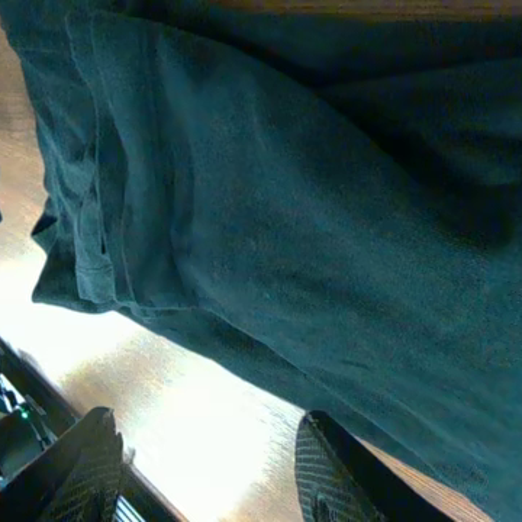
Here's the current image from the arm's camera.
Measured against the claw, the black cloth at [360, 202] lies right.
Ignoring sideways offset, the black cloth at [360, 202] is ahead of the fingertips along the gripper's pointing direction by 7.0 cm.
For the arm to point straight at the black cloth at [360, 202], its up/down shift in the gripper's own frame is 2.6 cm up.
